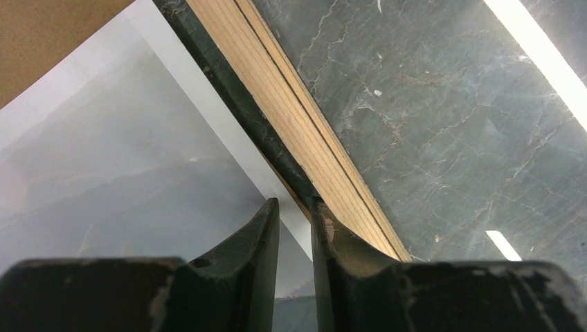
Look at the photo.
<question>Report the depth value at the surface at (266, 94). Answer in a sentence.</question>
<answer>The surface at (266, 94) is at a depth of 134 millimetres.</answer>
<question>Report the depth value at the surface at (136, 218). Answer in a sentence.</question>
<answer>The surface at (136, 218) is at a depth of 154 millimetres.</answer>
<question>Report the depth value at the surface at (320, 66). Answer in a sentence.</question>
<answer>The surface at (320, 66) is at a depth of 132 millimetres.</answer>
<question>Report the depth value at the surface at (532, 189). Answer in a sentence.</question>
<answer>The surface at (532, 189) is at a depth of 155 millimetres.</answer>
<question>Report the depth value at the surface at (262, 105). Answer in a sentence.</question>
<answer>The surface at (262, 105) is at a depth of 136 millimetres.</answer>
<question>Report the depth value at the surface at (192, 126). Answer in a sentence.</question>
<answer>The surface at (192, 126) is at a depth of 138 millimetres.</answer>
